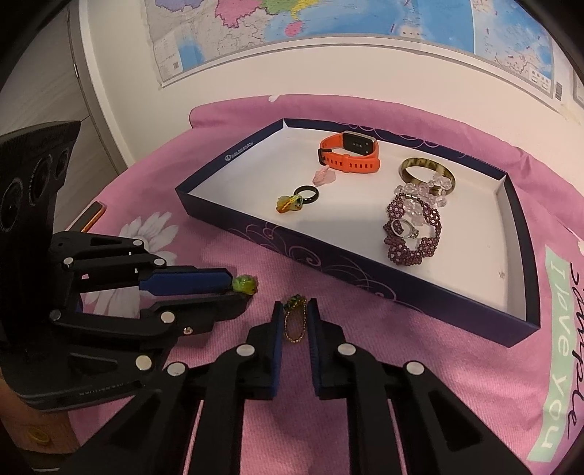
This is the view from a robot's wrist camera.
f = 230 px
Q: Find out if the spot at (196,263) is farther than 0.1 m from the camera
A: yes
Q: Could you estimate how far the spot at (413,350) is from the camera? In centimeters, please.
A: It's 10.2 cm away.
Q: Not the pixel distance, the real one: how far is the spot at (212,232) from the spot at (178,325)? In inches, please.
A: Somewhere around 4.2 in.
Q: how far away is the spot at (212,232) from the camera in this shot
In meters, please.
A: About 0.185 m from the camera.
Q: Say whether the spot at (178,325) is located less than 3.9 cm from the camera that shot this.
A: no
